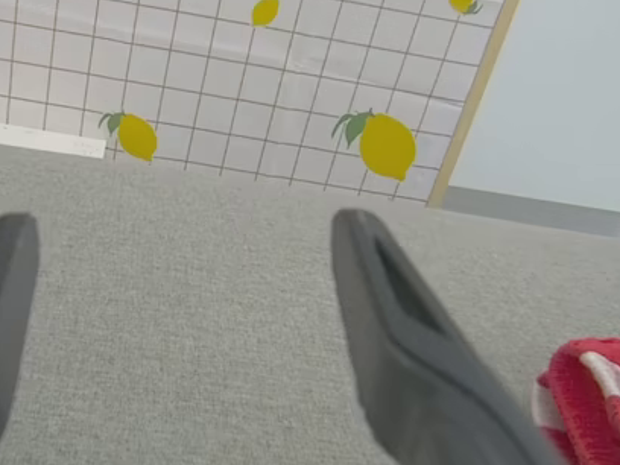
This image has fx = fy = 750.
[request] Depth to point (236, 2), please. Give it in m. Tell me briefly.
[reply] Approximately 0.895 meters.
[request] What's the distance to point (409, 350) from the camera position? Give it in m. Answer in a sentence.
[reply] I'd estimate 0.088 meters.
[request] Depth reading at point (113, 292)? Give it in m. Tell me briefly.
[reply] Roughly 0.330 meters.
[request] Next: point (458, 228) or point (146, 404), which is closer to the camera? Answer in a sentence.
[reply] Point (146, 404) is in front.
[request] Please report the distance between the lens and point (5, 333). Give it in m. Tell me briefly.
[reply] Estimated at 0.085 meters.
